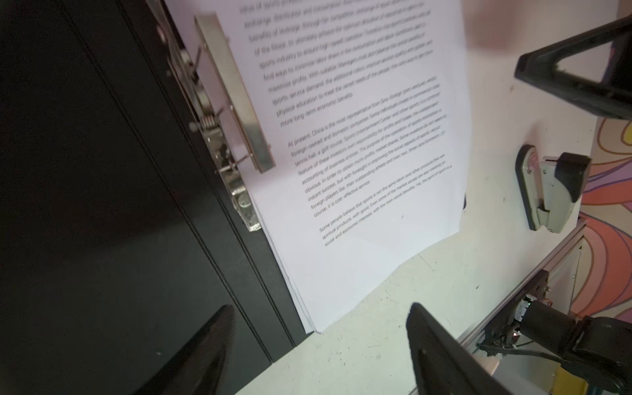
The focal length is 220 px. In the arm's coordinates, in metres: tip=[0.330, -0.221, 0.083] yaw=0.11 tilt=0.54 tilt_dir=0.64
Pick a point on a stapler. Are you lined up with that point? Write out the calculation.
Stapler: at (551, 178)
Spot straight below the gripper: (268, 253)
Gap right in the image ≈ 0.372 m
Gap up in the image ≈ 0.029 m
Image right, in the arm's axes = (cos(yaw), sin(yaw)) = (cos(0.11), sin(0.11)) = (0.994, 0.110)
Image up, in the arm's axes = (-sin(yaw), cos(yaw)) = (-0.110, 0.994)
Move = gap right * image right + gap up * image up = 0.372 * (0.994, 0.110) + 0.029 * (-0.110, 0.994) = (0.367, 0.070) m
New position = tip + move = (0.330, -0.221) + (0.367, 0.070) = (0.697, -0.151) m
Length of the move = sqrt(0.367^2 + 0.070^2) = 0.374 m
Lined up (within 0.02 m)? 0.374 >= 0.02, so no
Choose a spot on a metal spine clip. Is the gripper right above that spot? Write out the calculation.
Metal spine clip: at (183, 65)
Spot straight below the gripper: (268, 253)
Gap right in the image ≈ -0.040 m
Gap up in the image ≈ 0.106 m
Image right, in the arm's axes = (cos(yaw), sin(yaw)) = (cos(0.11), sin(0.11)) = (0.994, 0.110)
Image up, in the arm's axes = (-sin(yaw), cos(yaw)) = (-0.110, 0.994)
Move = gap right * image right + gap up * image up = -0.040 * (0.994, 0.110) + 0.106 * (-0.110, 0.994) = (-0.051, 0.101) m
New position = tip + move = (0.330, -0.221) + (-0.051, 0.101) = (0.279, -0.120) m
Length of the move = sqrt((-0.051)^2 + 0.101^2) = 0.113 m
Lined up (within 0.02 m)? 0.113 >= 0.02, so no
